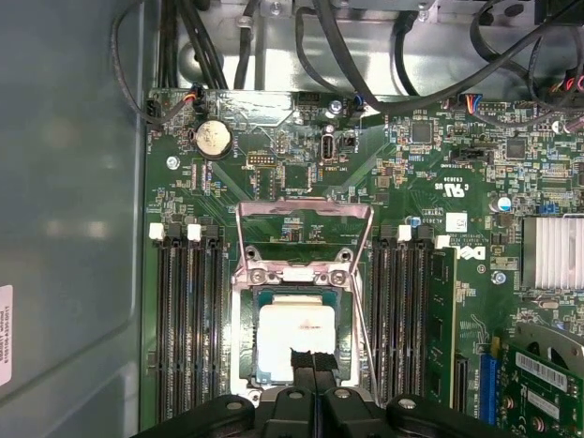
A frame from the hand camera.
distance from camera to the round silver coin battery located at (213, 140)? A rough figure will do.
approximately 21 centimetres

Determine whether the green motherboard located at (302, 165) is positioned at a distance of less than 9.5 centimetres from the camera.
no

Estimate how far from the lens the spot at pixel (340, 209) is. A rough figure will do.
approximately 22 centimetres

